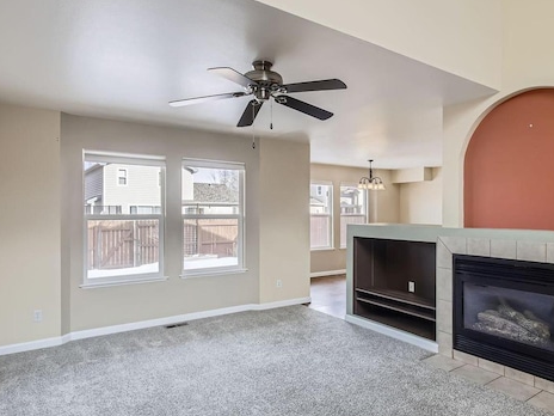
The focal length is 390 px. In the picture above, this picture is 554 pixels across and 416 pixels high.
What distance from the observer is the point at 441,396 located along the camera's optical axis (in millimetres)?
2819

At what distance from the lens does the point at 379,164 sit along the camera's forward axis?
8.67 m

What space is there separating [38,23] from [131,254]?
10.0 ft

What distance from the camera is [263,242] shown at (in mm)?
5748

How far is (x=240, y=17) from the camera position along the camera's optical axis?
2.29 metres

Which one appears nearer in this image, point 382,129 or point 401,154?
point 382,129

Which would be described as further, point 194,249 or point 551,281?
point 194,249

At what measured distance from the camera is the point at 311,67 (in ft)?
9.93

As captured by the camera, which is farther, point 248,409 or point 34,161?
point 34,161

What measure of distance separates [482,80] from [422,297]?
8.06ft

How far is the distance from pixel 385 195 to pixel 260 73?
7.63 meters

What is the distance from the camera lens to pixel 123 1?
2178mm

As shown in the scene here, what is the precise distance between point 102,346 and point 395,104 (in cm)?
396

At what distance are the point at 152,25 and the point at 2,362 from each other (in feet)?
11.2

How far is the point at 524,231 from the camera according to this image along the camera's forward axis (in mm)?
3074

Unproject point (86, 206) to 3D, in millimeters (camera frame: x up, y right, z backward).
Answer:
(10, -2183, -4701)

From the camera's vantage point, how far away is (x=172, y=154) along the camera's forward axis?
5162 millimetres

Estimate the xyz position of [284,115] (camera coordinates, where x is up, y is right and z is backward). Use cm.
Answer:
(103, 10, -446)

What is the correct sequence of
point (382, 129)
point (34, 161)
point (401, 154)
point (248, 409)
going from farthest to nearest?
point (401, 154) > point (382, 129) > point (34, 161) > point (248, 409)

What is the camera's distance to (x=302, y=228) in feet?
20.1

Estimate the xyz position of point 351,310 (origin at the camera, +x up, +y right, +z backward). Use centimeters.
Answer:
(-132, 97, -496)

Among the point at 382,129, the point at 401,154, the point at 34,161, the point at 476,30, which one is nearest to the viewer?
the point at 476,30

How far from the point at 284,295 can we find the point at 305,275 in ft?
1.58
